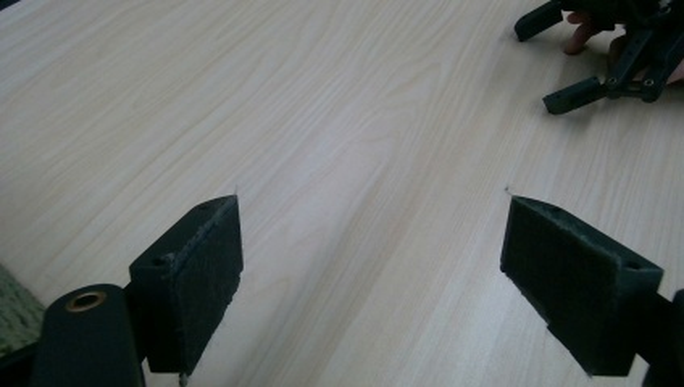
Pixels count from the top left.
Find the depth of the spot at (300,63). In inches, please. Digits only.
12.3

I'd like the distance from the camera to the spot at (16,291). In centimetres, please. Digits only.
20.0

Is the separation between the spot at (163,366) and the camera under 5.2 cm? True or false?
false

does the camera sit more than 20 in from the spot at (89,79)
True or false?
false

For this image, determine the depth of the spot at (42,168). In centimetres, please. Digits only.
24.5

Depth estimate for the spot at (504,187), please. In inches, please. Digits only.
10.5

